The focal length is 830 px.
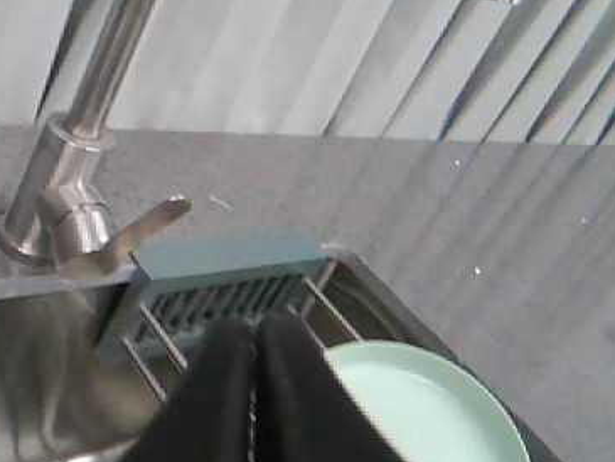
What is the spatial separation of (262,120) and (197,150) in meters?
0.123

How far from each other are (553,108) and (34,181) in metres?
0.921

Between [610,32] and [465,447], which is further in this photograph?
[610,32]

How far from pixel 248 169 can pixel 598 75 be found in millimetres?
672

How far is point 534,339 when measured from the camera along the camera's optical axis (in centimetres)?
78.9

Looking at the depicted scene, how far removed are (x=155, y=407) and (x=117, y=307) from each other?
0.305ft

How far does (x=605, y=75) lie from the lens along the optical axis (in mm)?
1297

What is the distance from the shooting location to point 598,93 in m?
1.311

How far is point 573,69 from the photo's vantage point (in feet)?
3.997

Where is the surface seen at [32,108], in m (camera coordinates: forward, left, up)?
(0.646, 0.219, 0.097)

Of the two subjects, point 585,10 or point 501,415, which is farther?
point 585,10

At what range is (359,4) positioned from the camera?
2.763 feet

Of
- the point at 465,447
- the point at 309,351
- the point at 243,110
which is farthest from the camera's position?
the point at 243,110

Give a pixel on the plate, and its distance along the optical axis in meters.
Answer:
(452, 442), 0.632 meters

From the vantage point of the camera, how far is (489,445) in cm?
63.6

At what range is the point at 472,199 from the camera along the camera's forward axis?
98.7 centimetres

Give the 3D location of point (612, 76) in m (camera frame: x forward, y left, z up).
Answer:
(1.299, -0.466, 0.238)

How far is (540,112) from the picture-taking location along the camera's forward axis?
1.218 metres
